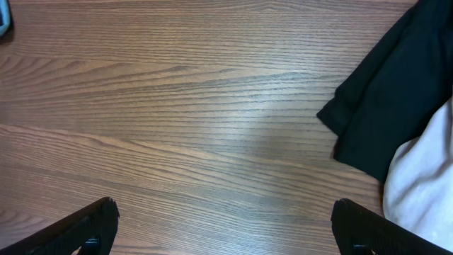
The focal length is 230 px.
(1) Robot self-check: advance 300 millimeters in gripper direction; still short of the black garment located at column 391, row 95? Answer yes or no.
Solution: No.
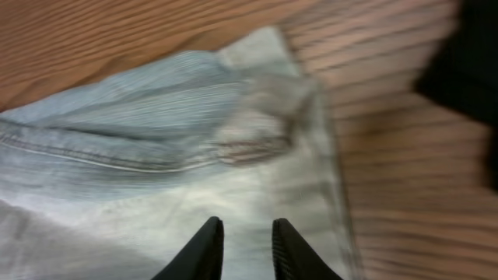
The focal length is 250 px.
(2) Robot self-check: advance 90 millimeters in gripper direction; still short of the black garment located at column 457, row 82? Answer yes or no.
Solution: No.
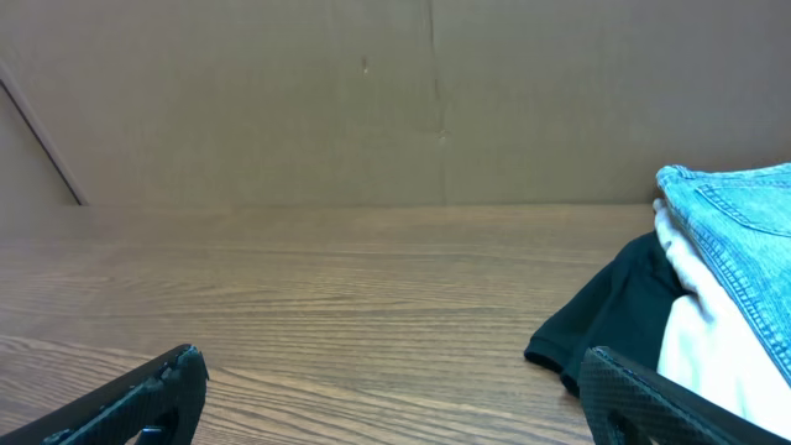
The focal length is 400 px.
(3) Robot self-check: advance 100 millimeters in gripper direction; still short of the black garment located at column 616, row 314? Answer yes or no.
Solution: Yes.
